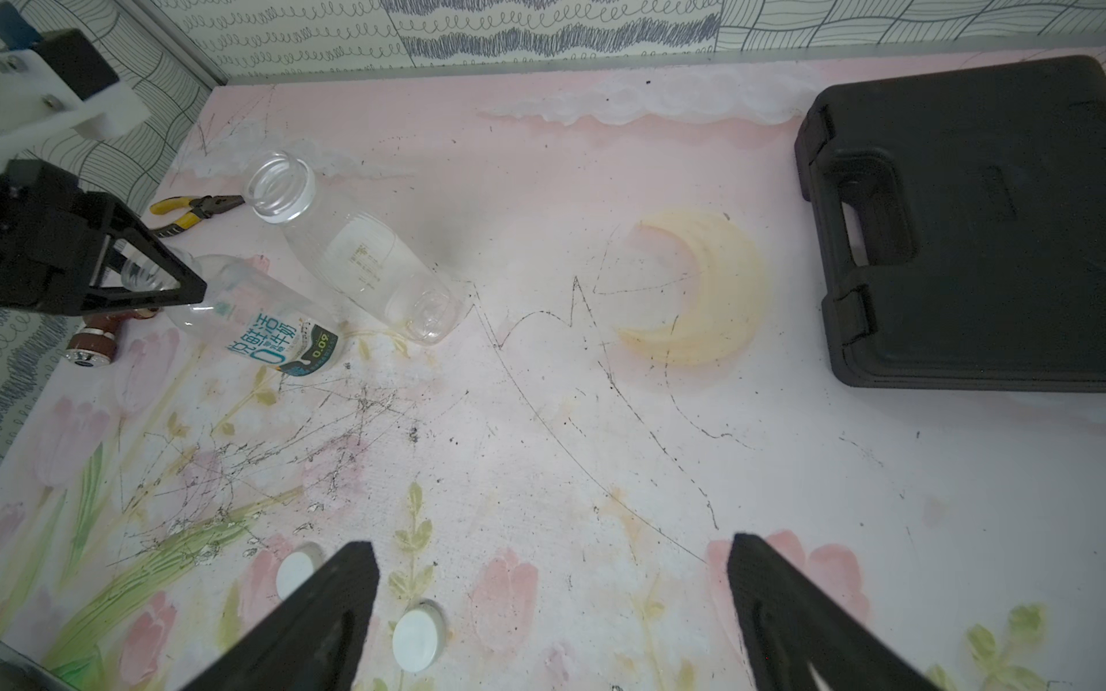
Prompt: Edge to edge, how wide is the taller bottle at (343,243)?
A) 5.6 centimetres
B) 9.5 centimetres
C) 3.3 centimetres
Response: A

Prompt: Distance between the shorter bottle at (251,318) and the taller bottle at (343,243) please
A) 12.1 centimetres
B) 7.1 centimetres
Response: A

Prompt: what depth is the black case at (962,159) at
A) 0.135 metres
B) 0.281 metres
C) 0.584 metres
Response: B

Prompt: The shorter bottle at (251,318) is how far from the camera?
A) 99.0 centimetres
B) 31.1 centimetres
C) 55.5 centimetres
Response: B

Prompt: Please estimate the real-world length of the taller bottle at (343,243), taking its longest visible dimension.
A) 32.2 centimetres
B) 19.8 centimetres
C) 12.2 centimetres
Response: B

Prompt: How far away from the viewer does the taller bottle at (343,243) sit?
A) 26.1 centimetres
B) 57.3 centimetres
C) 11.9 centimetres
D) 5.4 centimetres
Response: A

